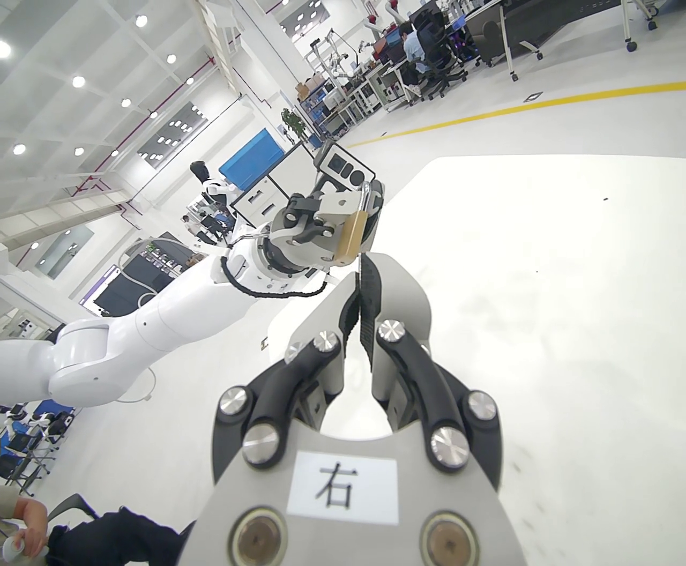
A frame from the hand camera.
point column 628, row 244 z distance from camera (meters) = 0.226
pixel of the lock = column 350, row 235
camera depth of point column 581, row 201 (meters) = 0.288
